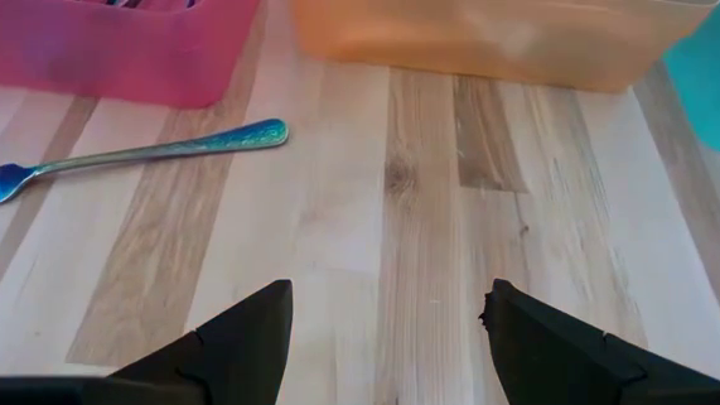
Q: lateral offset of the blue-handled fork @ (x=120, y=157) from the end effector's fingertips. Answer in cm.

13.8 left

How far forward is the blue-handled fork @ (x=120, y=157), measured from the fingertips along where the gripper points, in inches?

5.0

